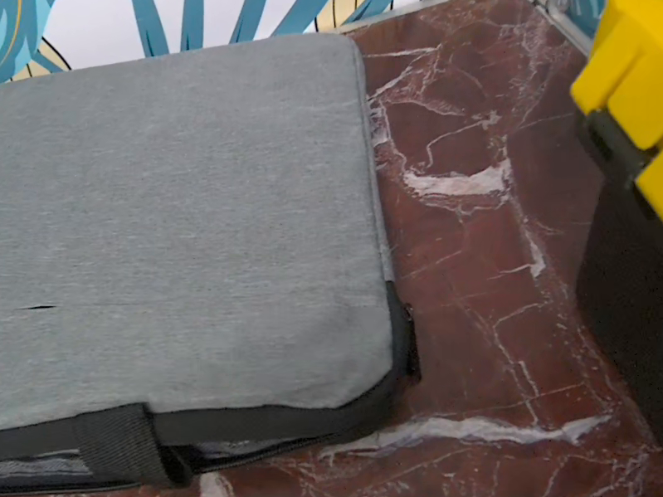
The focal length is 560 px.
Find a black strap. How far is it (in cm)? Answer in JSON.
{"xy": [115, 439], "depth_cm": 24.6}
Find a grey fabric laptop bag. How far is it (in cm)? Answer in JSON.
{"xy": [82, 290], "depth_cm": 31.2}
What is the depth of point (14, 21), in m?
0.463
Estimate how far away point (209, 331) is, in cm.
27.3
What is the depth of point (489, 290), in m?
0.301
